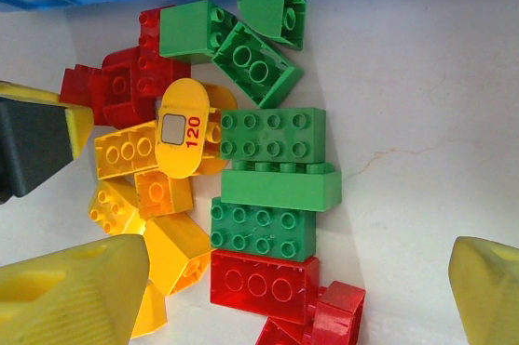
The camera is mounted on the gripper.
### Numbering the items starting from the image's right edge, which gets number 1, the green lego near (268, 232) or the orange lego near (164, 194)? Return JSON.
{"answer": "the green lego"}

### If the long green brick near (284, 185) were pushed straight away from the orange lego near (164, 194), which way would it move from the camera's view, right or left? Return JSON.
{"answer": "right"}

